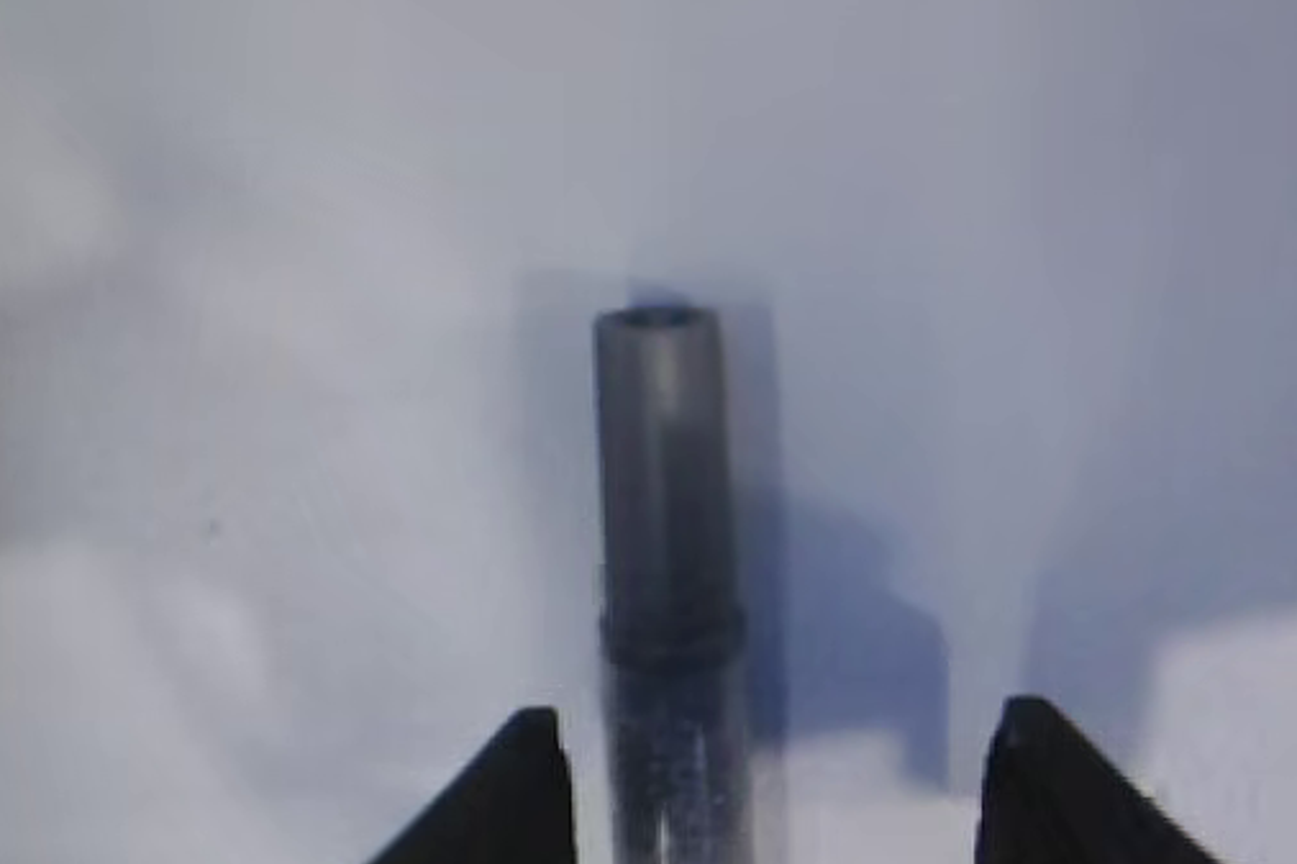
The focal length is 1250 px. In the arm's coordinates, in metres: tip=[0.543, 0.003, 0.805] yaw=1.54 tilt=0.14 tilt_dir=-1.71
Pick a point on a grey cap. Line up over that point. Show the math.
Grey cap: at (667, 485)
Going straight down, the gripper lands at: (768, 728)
Offset right in the picture ~ -0.009 m
Offset up in the picture ~ 0.026 m
Picture right, in the arm's axes = (cos(yaw), sin(yaw)) = (cos(1.54), sin(1.54)) = (0.031, 1.000)
Picture up, in the arm's axes = (-sin(yaw), cos(yaw)) = (-1.000, 0.031)
Move = offset right * picture right + offset up * picture up = -0.009 * (0.031, 1.000) + 0.026 * (-1.000, 0.031) = (-0.026, -0.008) m
Goal = tip + move = (0.543, 0.003) + (-0.026, -0.008) = (0.517, -0.005) m
Distance to move = sqrt((-0.026)**2 + (-0.008)**2) = 0.027 m
Lined up already (within 0.02 m)? 0.027 >= 0.02, so no
